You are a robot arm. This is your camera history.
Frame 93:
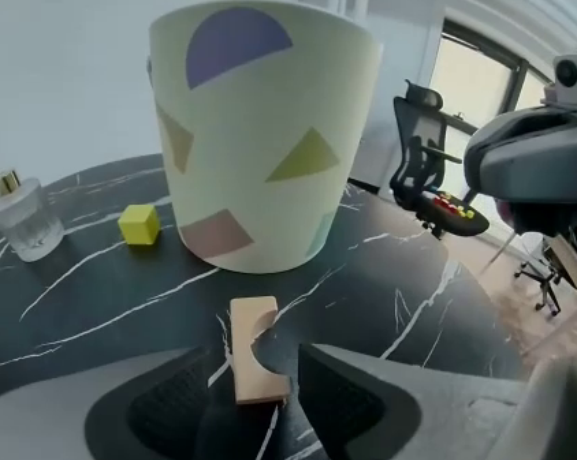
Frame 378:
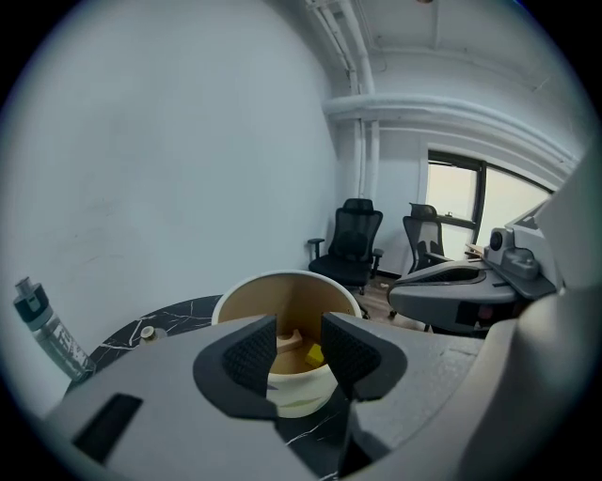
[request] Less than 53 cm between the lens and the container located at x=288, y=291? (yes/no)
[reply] yes
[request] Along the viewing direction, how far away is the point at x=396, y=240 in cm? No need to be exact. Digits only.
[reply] 165
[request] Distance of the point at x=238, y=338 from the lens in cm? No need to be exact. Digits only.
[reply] 7
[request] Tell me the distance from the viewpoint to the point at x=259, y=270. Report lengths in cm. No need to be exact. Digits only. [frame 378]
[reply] 85
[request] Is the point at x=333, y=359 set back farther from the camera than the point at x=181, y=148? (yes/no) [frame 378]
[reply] no
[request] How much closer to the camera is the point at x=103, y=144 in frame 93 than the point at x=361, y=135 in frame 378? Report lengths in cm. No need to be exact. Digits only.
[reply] 97
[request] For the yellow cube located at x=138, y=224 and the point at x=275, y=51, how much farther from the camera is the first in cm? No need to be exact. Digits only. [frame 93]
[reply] 9
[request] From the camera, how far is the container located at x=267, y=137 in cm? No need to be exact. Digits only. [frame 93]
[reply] 11
